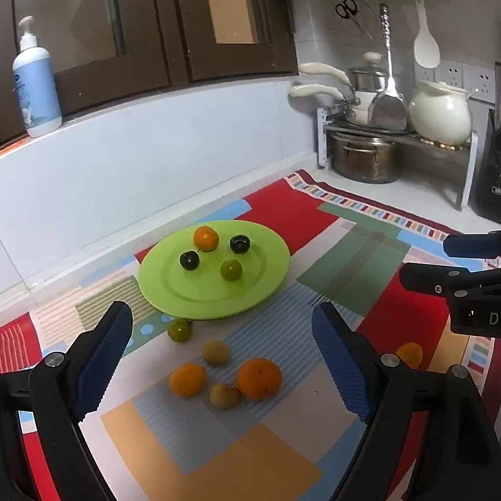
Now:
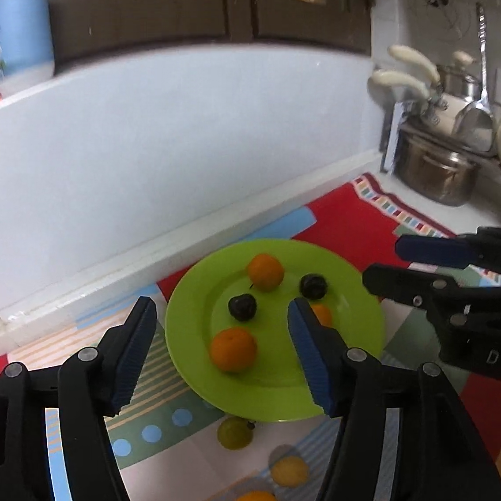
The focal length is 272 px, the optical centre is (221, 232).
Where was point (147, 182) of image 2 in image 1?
[123, 186]
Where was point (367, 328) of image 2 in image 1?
[278, 264]
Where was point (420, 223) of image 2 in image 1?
[345, 199]
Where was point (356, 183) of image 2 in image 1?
[289, 178]
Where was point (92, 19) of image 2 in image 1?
[81, 86]
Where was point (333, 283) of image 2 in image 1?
[257, 243]
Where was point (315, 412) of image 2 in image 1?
[233, 312]
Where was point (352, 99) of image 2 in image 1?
[273, 113]
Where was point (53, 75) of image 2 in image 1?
[61, 124]
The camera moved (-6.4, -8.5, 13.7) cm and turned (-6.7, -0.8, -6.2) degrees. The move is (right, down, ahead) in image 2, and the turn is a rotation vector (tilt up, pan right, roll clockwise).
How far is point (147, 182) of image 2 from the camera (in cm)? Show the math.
Match in image 1: (123, 186)
Lens distortion: too large to triangulate
Estimated depth ≈ 25.6 cm
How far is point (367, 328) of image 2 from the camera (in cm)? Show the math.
Match in image 1: (278, 264)
Lens distortion: too large to triangulate
Estimated depth ≈ 22.9 cm
